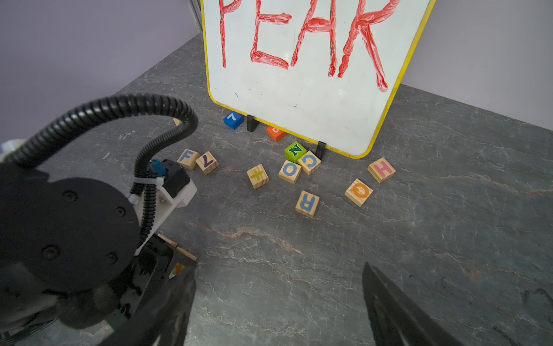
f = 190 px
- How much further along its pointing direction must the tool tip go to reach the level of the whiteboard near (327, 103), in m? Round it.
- 0.26m.
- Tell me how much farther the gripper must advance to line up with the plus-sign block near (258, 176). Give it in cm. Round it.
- 23cm.
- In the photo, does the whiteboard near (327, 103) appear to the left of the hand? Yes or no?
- No.
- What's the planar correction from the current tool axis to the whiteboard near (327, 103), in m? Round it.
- Right 0.08m, then up 0.04m.
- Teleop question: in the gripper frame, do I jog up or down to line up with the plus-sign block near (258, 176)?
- Down.
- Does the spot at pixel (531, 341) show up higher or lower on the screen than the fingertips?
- Lower.
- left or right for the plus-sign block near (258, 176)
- Left.
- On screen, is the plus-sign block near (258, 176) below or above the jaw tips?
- Above.
